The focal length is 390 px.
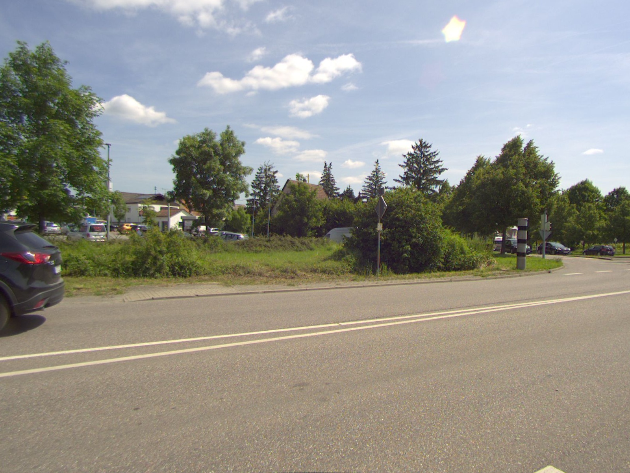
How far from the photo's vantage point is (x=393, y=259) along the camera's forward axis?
20.1m

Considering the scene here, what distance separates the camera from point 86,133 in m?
18.7

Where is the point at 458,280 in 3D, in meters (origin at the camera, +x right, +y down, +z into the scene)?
(4.96, 1.45, 13.44)

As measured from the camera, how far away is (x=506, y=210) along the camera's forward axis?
106 feet

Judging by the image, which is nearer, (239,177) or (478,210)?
(239,177)

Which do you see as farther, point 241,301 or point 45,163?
point 45,163

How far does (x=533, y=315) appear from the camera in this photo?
7.56 metres

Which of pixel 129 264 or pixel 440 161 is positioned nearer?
pixel 129 264

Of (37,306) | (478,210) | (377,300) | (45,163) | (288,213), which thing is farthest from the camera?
(288,213)

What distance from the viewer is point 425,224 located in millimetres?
19734

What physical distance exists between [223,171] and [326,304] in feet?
61.5

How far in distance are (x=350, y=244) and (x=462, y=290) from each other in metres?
11.0

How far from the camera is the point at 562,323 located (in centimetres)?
692

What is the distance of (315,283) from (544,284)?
7460mm

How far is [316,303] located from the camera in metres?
8.42

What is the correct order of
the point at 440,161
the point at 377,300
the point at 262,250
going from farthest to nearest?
the point at 440,161, the point at 262,250, the point at 377,300

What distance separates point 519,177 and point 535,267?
1657 centimetres

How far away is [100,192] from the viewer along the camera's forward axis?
1922cm

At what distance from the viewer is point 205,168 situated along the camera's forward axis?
2733 centimetres

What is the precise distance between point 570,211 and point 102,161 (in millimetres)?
80511

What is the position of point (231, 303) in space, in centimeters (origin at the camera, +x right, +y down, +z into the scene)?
(-176, 137, 820)

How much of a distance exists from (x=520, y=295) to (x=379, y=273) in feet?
17.1

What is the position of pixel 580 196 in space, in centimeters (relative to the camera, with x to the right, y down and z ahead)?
(5437, -794, 7929)
